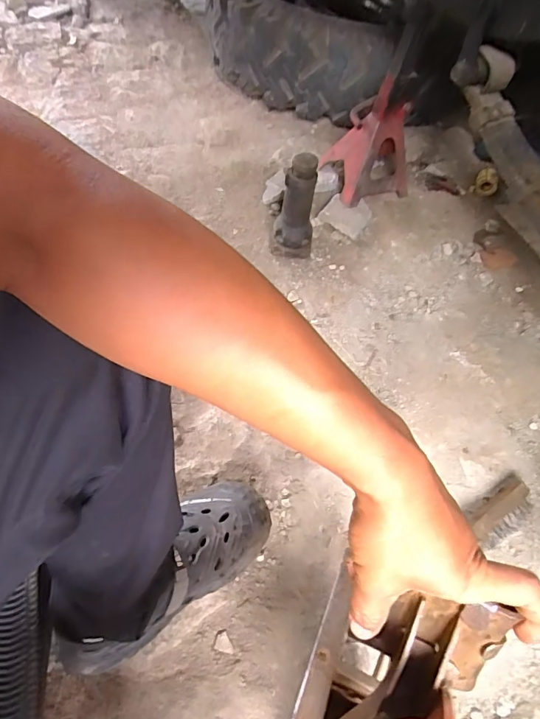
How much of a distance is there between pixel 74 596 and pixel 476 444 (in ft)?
1.968

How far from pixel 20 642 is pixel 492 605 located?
397mm

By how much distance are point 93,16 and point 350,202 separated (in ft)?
3.716

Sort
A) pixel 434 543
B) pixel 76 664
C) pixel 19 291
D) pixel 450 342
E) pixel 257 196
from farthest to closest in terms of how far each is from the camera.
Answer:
pixel 257 196, pixel 450 342, pixel 76 664, pixel 434 543, pixel 19 291

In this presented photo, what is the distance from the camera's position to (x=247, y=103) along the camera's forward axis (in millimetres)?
1249

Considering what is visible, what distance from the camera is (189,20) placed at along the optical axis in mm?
1507

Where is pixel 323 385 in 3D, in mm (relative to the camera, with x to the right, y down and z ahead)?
(26, 13, 217)

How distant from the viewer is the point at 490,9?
60.4cm

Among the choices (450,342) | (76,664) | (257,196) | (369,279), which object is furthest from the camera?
(257,196)

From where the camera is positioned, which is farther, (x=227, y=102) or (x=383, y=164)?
(x=227, y=102)

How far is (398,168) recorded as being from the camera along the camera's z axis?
99.8 centimetres

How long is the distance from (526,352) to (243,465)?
565 mm

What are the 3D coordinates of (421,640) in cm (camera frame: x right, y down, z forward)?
(10.0, 18.6, 29.4)

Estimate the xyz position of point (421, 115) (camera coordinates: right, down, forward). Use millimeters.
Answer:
(411, -662, 1203)

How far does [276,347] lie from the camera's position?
8.22 inches

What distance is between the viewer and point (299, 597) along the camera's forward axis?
0.577 m

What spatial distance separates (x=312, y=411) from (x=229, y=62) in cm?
131.0

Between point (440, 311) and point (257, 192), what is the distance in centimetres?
49.8

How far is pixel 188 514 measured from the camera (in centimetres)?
56.2

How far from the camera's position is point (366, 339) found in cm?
81.1

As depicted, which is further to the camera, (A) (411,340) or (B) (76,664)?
(A) (411,340)

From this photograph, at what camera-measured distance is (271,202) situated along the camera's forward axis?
39.91 inches
